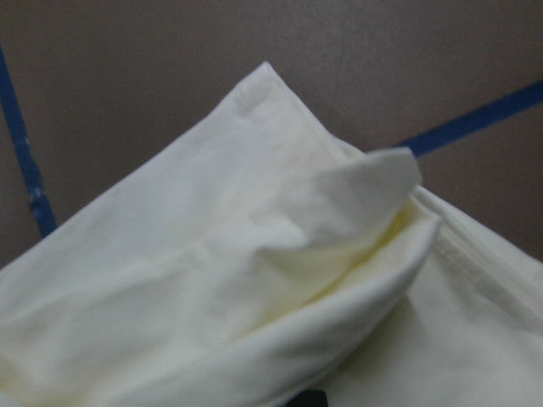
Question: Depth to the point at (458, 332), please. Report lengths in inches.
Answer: About 6.8 in.

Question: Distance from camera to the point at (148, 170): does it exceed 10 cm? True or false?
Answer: True

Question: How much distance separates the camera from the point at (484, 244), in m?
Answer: I'd estimate 0.175 m.

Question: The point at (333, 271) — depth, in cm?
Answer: 17.8 cm, roughly.

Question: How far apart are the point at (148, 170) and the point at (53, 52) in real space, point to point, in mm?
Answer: Around 97 mm.

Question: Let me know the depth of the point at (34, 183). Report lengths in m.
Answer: About 0.215 m.

